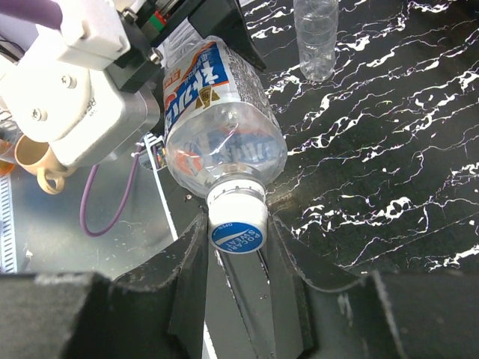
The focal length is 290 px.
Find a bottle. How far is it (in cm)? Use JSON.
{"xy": [315, 15], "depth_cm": 41.1}
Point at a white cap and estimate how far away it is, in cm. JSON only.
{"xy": [238, 211], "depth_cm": 13.2}
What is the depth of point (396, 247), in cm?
42.6
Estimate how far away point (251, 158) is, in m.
0.16
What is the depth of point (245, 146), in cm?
15.8
